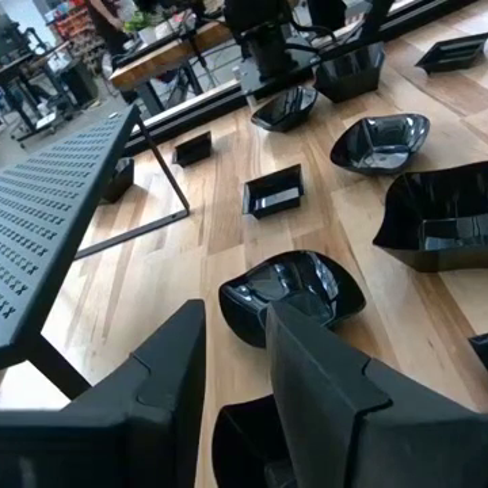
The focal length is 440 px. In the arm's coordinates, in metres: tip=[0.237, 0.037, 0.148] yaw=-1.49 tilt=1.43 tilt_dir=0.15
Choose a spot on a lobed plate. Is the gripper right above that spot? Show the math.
Lobed plate: at (294, 293)
Going straight down, the gripper lands: below the image
Gap right in the image ≈ 0.001 m
Gap up in the image ≈ 0.158 m
Image right, in the arm's axes = (cos(yaw), sin(yaw)) = (cos(-1.49), sin(-1.49)) = (0.081, -0.997)
Image up, in the arm's axes = (-sin(yaw), cos(yaw)) = (0.997, 0.081)
Move = gap right * image right + gap up * image up = 0.001 * (0.081, -0.997) + 0.158 * (0.997, 0.081) = (0.158, 0.012) m
Target = tip + move = (0.237, 0.037) + (0.158, 0.012) = (0.395, 0.049) m
Length of the move = sqrt(0.158^2 + 0.012^2) = 0.158 m
Lined up (within 0.02 m)? 0.158 >= 0.02, so no
